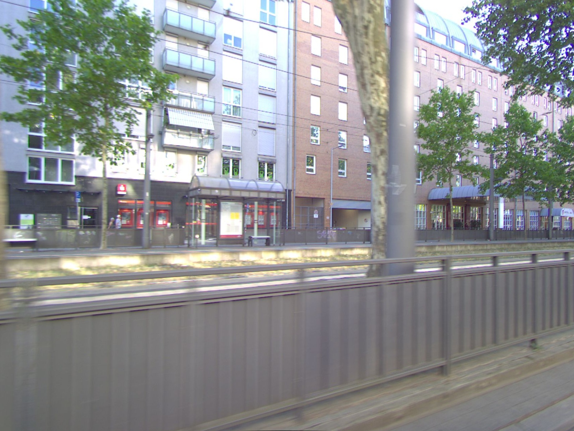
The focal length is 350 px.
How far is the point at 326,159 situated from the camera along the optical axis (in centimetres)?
3477

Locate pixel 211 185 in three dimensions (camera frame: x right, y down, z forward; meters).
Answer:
(-3.29, -1.26, 15.42)

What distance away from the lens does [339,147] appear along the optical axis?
117 feet

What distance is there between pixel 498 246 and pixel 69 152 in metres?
28.6

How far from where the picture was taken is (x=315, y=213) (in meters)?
34.4

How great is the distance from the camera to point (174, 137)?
26117mm

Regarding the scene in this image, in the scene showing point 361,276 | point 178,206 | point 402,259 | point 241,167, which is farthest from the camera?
point 241,167

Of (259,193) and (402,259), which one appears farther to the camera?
(259,193)

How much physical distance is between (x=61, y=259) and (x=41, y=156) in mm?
15531

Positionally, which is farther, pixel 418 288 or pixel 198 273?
pixel 198 273

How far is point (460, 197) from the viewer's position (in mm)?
46070

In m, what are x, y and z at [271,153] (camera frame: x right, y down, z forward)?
(-1.41, -5.35, 31.61)

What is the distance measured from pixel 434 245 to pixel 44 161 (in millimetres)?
26014

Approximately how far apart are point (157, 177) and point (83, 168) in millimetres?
4761

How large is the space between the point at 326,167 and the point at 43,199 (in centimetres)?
2324

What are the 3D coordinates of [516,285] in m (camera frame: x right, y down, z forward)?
(2.27, 0.66, 3.48)

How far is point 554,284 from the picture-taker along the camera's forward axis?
3860mm

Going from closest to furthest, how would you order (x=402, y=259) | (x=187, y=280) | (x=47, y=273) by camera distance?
(x=402, y=259) < (x=187, y=280) < (x=47, y=273)

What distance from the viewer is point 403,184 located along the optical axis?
9.81 ft

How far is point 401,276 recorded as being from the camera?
298cm

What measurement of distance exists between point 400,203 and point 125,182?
25.7 metres

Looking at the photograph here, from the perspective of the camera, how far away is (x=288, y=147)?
32541mm

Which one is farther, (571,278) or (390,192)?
(571,278)
